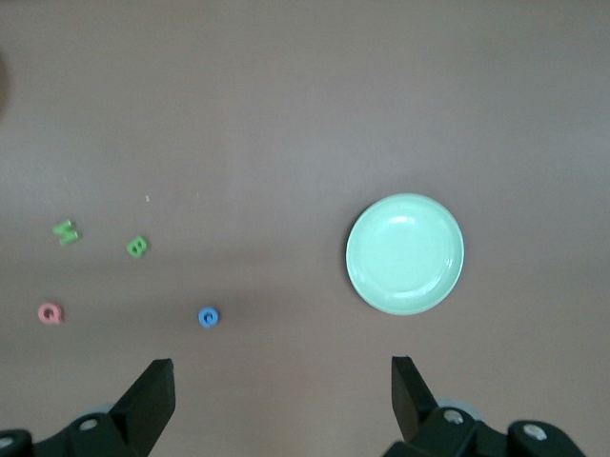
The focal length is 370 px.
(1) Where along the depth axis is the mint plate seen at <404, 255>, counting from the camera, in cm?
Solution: Approximately 62.8 centimetres.
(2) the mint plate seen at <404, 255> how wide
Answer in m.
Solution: Approximately 0.201 metres.
